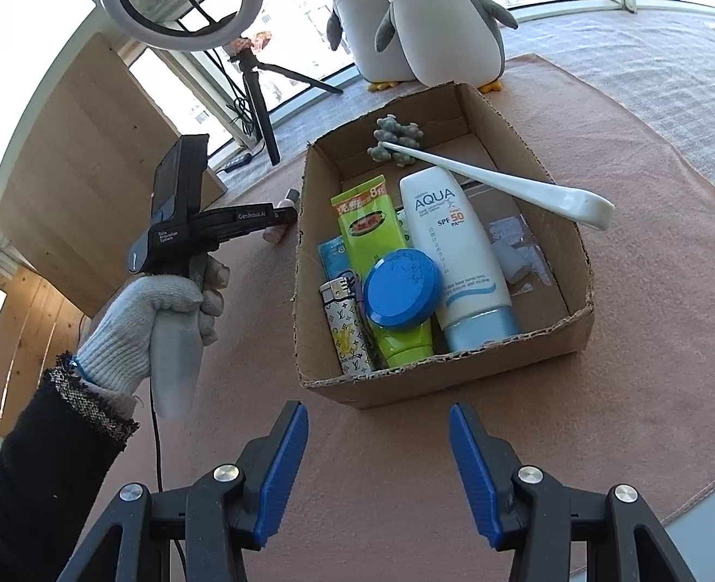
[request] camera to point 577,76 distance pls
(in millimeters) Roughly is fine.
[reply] 299 millimeters.
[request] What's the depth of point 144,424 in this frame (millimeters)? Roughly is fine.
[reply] 348 millimeters.
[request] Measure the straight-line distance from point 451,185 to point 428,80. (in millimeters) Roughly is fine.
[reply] 240 millimeters.
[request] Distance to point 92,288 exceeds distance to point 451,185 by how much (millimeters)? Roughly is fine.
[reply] 413 millimeters.
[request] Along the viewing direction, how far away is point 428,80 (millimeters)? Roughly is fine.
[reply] 355 millimeters.
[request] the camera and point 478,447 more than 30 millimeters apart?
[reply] Yes.
